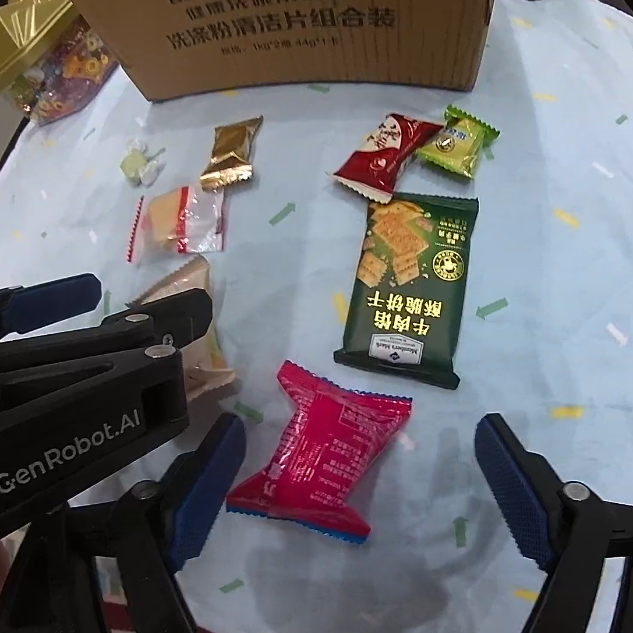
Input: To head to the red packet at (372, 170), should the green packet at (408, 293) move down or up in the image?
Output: up
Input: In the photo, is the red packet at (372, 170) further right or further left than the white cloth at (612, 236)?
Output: left
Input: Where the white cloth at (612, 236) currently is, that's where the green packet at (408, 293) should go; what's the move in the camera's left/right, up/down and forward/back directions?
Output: right 0.114 m / up 0.033 m / forward 0.006 m
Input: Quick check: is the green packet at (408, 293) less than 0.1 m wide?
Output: yes
